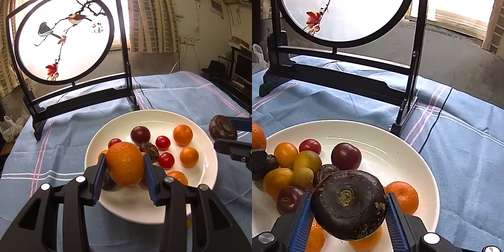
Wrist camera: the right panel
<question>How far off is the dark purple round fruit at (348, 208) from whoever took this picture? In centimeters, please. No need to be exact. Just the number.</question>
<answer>11</answer>
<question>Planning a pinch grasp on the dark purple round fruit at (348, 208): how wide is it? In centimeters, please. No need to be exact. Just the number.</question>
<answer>4</answer>
